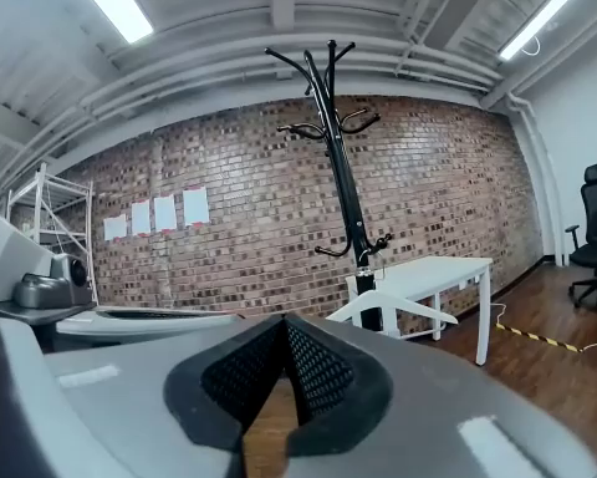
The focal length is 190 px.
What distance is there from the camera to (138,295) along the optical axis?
1.30 m

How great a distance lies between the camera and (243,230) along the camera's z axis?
1399 mm

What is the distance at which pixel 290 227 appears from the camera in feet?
4.68

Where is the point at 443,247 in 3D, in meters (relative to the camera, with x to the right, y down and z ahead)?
(1.337, 0.093, 1.516)

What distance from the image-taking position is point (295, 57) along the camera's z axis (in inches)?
46.00

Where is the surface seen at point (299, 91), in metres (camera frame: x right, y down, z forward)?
(0.024, -1.395, 1.482)

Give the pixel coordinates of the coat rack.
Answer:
[340,169]

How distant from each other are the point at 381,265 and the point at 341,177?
1.19 m

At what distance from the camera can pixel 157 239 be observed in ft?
4.39

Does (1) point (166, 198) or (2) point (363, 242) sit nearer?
(2) point (363, 242)

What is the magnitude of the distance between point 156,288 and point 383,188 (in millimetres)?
2105

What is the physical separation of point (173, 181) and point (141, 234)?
0.56 metres

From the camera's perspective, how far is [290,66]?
123.9cm

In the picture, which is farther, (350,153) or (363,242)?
(350,153)

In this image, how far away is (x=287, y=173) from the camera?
1.44 m

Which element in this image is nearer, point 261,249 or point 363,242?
point 363,242

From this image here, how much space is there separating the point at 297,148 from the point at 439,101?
192.1 centimetres

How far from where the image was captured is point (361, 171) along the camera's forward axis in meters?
1.49
